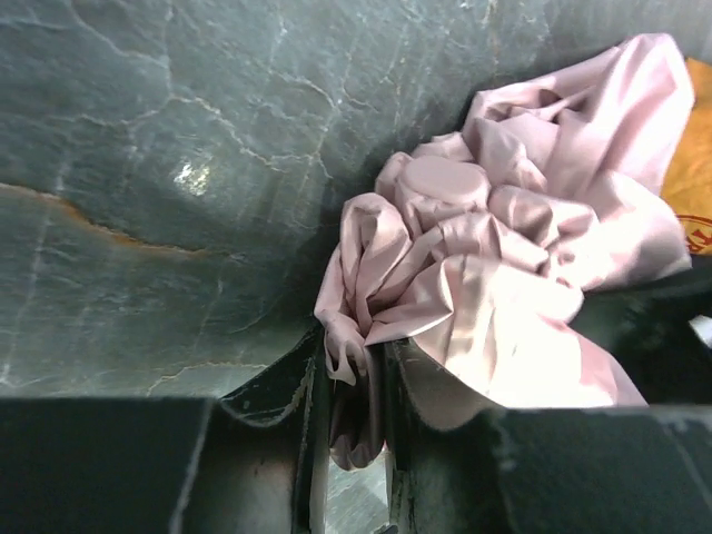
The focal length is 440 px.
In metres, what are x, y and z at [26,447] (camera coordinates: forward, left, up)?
(0.033, 0.025, -0.014)

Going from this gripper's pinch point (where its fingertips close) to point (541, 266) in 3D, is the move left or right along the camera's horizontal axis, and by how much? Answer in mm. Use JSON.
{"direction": "right", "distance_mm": 60}

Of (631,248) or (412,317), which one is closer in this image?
(412,317)

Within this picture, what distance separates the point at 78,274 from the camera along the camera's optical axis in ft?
0.255

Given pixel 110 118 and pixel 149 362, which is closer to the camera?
pixel 110 118

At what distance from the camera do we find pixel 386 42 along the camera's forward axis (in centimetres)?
11.0

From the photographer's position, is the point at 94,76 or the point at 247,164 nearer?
the point at 94,76

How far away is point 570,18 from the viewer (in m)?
0.189

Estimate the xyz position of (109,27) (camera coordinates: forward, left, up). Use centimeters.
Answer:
(6.4, 3.7, 3.6)

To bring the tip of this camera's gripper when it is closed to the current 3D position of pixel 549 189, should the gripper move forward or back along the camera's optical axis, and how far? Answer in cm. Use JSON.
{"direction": "forward", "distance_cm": 2.4}

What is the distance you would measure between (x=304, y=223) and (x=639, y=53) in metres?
0.159

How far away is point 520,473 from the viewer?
31 mm

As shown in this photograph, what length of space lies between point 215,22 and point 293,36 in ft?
0.059

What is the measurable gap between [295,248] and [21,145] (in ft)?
0.222

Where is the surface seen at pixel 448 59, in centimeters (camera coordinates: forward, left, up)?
(13.4, -2.7, 6.5)

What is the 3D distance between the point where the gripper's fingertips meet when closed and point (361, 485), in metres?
0.198

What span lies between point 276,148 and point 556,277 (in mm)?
99

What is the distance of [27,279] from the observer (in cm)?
7.2

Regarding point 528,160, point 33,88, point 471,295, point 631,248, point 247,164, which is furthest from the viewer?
point 631,248

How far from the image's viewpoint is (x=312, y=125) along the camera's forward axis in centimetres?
10.4

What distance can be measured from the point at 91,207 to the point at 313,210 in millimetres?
56

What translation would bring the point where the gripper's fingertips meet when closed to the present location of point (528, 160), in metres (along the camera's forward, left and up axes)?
(0.004, -0.061, 0.058)

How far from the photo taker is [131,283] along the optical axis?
0.087m

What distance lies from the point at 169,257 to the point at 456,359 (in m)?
0.082

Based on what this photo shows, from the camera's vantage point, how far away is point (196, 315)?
105 mm

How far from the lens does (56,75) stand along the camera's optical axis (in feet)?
0.202

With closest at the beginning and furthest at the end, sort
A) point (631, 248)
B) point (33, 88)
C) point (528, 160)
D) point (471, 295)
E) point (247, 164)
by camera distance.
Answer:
point (33, 88)
point (247, 164)
point (471, 295)
point (528, 160)
point (631, 248)
